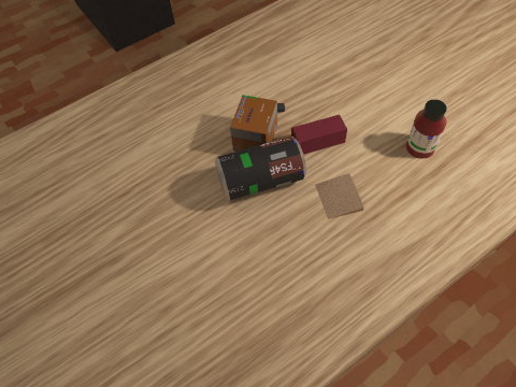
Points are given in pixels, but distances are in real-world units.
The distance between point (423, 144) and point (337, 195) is 15.0 cm.
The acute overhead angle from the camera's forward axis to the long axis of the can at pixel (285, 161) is 77°.
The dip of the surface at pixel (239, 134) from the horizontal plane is 89°.
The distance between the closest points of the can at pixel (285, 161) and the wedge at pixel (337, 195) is 2.2 cm.
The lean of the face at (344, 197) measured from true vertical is 80°.
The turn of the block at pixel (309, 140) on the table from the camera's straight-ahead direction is 77°.
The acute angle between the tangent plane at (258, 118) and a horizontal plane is 0°.
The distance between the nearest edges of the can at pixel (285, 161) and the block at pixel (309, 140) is 0.7 cm.
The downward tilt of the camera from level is 58°.
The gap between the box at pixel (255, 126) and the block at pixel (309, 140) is 2.9 cm.
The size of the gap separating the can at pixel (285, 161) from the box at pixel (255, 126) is 0.5 cm.
